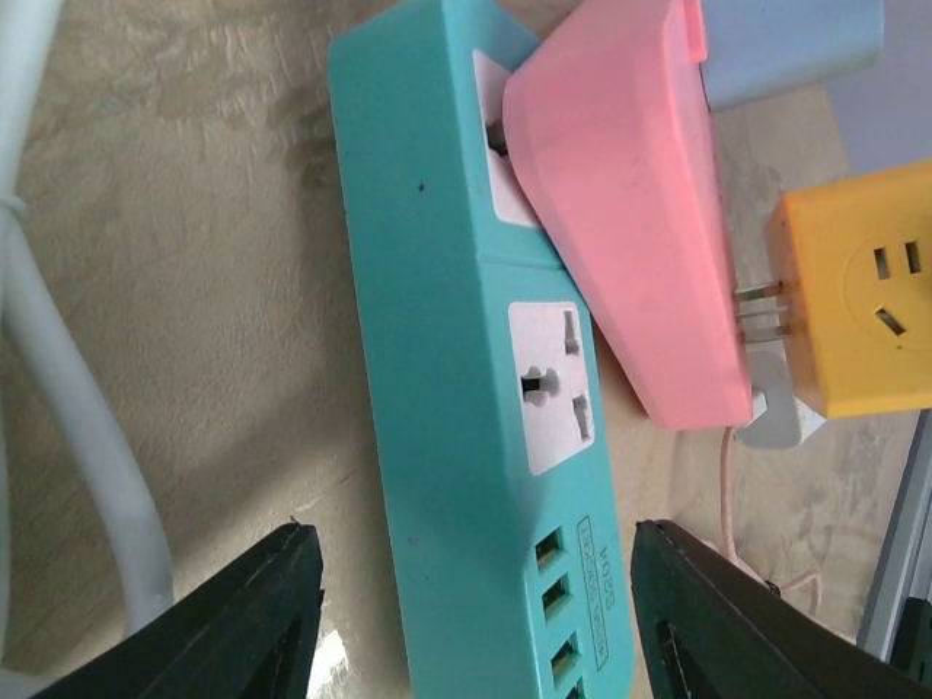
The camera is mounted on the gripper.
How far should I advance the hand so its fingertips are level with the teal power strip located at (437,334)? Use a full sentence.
Measured along the approach axis, the fingertips are short of the teal power strip located at (437,334) by 2.7 cm.
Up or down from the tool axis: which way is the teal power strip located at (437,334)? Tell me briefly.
Move the gripper up.
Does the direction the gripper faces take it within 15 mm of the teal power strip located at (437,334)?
No
